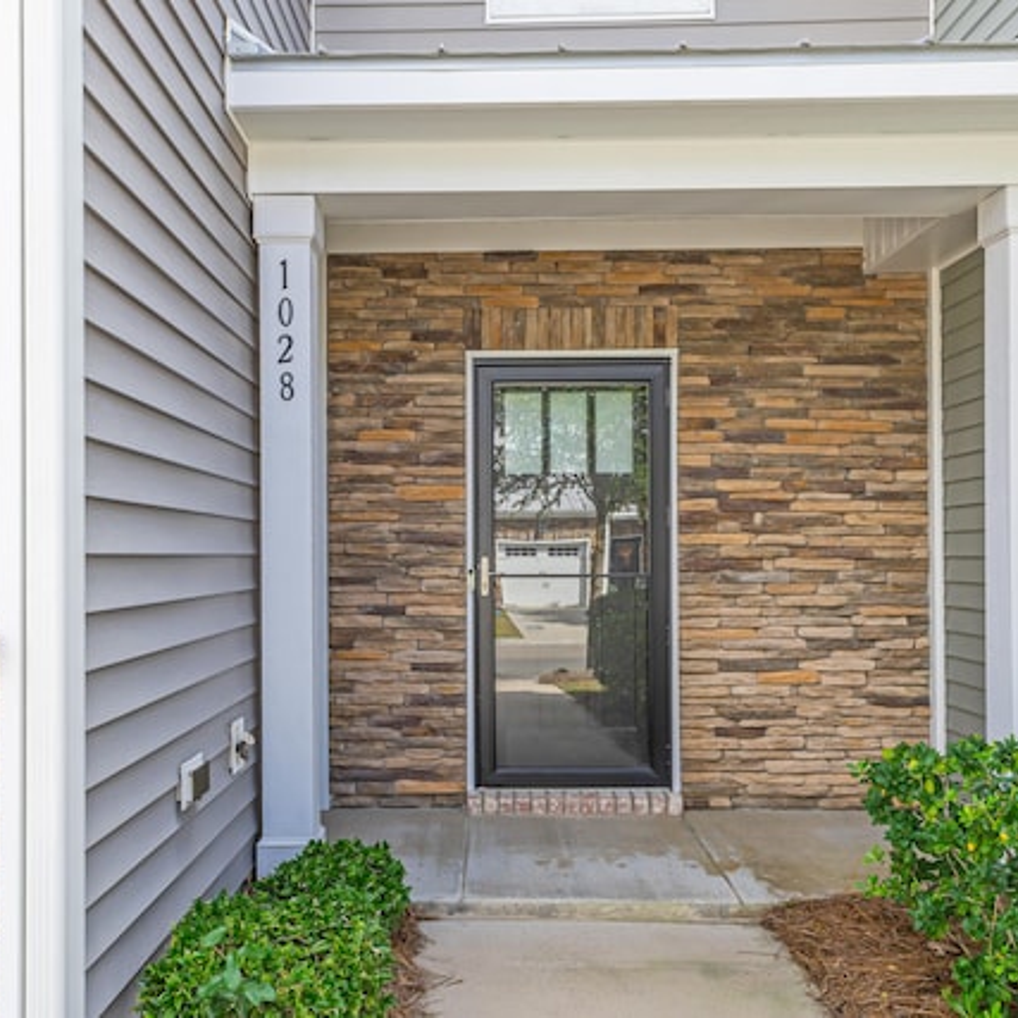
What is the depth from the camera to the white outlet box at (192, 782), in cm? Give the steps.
Edges: (194, 754), (194, 806)
Physical size across the view ~ 13.7 cm
Apparent size = 806 - 754 = 52 px
Focal length ~ 1020 px
Distance = focal length * physical size / apparent size = 1020 * 13.7 / 52 = 268.7 cm
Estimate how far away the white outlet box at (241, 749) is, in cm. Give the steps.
Edges: (240, 717), (238, 773)
Physical size across the view ~ 17.7 cm
Apparent size = sqrt((240 - 238)**2 + (773 - 717)**2) = 56 px
Distance = focal length * physical size / apparent size = 1020 * 17.7 / 56 = 322.4 cm
